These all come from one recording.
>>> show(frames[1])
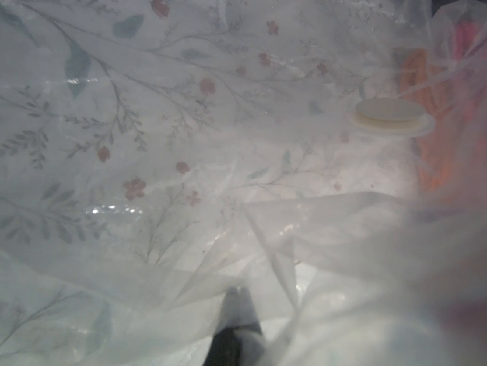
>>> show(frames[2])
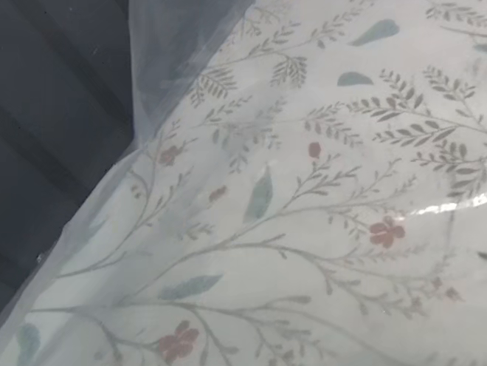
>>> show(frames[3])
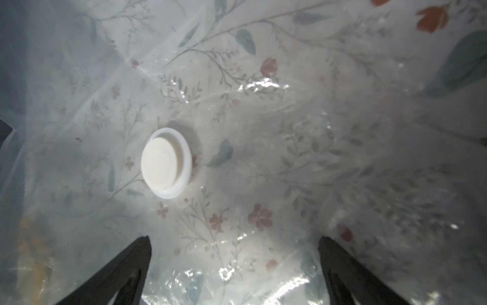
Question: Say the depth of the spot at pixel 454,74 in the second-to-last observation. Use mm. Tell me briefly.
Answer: Depth: 234 mm.

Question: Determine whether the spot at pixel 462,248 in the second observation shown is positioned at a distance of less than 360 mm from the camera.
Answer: Yes.

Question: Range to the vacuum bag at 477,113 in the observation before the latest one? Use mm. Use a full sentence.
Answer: The vacuum bag at 477,113 in the observation before the latest one sits about 212 mm away.

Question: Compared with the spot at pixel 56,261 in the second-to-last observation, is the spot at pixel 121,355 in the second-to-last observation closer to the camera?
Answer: Yes.

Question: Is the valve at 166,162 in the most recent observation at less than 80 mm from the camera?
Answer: No.

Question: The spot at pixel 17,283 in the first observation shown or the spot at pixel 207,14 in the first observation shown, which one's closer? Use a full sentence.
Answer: The spot at pixel 17,283 in the first observation shown is closer.

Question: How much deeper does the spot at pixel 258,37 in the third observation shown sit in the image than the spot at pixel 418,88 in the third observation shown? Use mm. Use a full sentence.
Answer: The spot at pixel 258,37 in the third observation shown is farther by 38 mm.

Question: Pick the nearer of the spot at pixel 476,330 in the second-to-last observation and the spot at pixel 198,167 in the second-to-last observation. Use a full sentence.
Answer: I'd say the spot at pixel 476,330 in the second-to-last observation.

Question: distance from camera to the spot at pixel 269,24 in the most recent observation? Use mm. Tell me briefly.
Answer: That's 119 mm.

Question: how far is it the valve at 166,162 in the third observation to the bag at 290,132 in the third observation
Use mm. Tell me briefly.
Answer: They're about 106 mm apart.

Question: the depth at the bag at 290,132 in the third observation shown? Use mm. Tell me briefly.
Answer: That's 110 mm.

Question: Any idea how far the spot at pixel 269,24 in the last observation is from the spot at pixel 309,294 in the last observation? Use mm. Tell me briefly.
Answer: Just about 165 mm.

